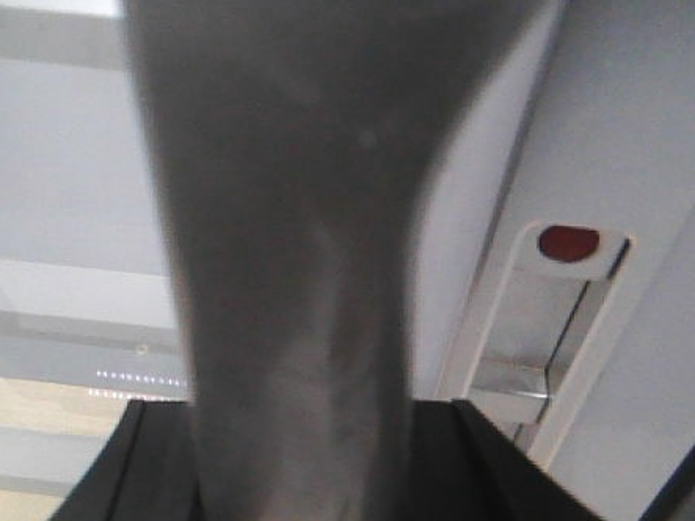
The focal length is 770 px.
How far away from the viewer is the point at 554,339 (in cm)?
21.0

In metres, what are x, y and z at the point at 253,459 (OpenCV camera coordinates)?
(-0.009, 0.019, 0.074)

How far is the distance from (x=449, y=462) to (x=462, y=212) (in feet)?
0.38

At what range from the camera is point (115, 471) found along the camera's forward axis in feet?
0.27

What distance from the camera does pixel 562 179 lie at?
18.2 cm

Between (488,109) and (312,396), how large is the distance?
123 millimetres

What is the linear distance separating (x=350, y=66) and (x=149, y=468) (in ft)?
0.17

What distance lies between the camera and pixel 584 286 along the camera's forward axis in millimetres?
200

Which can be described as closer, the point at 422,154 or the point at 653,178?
the point at 422,154

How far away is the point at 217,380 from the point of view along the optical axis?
6.7cm

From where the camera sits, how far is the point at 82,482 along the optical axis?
0.269 feet

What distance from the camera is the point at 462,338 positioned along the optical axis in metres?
0.21

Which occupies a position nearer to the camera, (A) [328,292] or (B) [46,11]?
(A) [328,292]

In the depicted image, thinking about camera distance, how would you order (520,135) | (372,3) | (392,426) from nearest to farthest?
(372,3), (392,426), (520,135)

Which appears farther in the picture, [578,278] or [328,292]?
[578,278]

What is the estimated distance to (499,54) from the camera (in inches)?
6.35

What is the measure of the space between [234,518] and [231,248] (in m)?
0.04

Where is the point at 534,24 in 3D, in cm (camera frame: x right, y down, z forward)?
(3.7, -4.7, 15.7)

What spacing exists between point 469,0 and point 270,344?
31mm

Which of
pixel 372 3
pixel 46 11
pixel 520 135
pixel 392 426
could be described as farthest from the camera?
pixel 520 135

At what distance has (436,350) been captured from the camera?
0.22 metres

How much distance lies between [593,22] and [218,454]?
0.12 m

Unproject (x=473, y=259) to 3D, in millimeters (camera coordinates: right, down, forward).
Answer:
(32, 0, 203)
